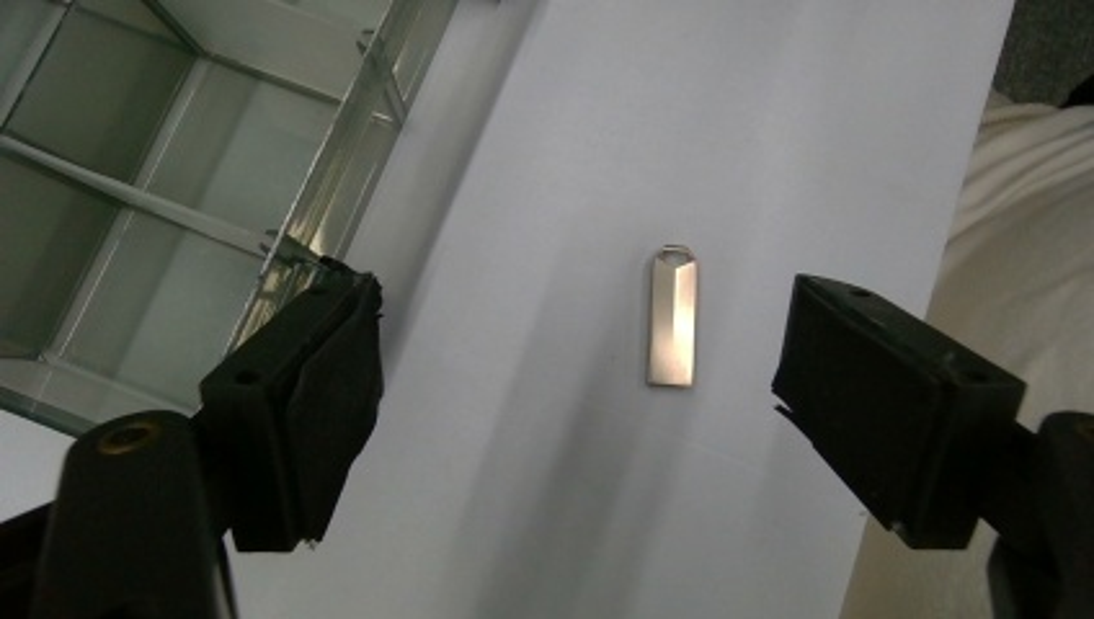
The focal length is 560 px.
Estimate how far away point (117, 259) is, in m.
0.153
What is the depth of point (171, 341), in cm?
15.1
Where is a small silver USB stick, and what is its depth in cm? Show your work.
Position in the image: (672, 315)
Endpoints: (669, 384), (675, 245)
Span in pixels = √((675 − 669)² + (384 − 245)²) = 139 px
Actual span ≈ 3.8 cm
Distance from the camera = focal length × actual span ÷ span in pixels = 560 × 3.8 ÷ 139 = 15.3 cm
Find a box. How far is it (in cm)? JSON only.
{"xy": [158, 168], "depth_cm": 15.7}
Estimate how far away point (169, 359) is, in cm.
15.0
